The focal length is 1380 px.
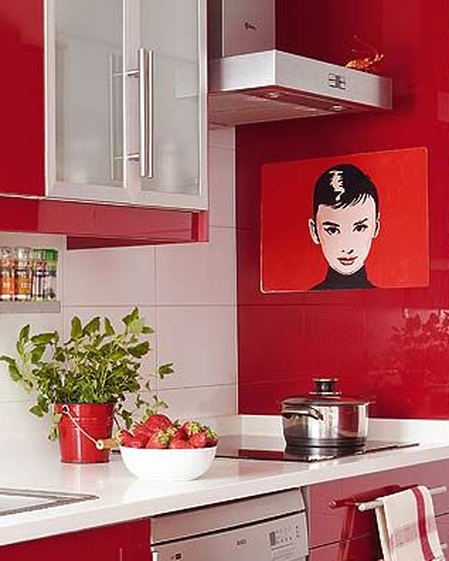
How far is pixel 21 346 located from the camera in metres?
3.16

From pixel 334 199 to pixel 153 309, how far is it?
582mm

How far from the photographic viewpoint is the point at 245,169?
156 inches

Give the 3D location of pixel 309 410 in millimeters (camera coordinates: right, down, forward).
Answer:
(209, 319, 3396)

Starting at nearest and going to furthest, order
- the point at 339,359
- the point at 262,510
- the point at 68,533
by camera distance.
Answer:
the point at 68,533 < the point at 262,510 < the point at 339,359

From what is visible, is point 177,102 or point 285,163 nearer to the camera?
point 177,102

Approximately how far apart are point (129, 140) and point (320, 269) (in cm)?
102

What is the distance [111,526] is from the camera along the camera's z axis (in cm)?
242

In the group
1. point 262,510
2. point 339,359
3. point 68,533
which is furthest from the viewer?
point 339,359

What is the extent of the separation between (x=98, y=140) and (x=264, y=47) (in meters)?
0.76

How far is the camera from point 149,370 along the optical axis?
11.9 feet

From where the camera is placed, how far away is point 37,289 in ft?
10.3

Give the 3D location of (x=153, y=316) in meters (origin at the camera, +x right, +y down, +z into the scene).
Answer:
(-0.19, 0.10, 3.66)

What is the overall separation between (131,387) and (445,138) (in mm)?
1086

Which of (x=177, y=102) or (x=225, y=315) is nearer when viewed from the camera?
(x=177, y=102)

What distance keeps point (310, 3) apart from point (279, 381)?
41.3 inches

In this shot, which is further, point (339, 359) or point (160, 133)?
point (339, 359)

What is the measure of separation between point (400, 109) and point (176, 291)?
2.51ft

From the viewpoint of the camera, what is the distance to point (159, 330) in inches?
145

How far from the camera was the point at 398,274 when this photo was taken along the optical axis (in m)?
3.67

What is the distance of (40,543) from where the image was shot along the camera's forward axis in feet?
7.41

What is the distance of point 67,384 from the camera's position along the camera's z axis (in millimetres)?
3164

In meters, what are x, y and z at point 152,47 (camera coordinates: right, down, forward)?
(-0.16, -0.50, 3.01)
